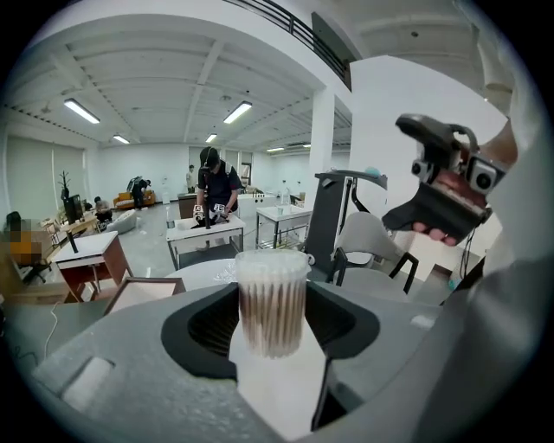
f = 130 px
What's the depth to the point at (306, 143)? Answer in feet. The depth is 15.9 feet.
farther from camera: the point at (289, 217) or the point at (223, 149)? The farther one is the point at (223, 149).
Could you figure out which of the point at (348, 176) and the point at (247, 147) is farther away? The point at (247, 147), by depth.
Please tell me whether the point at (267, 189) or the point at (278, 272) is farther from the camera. The point at (267, 189) is further.
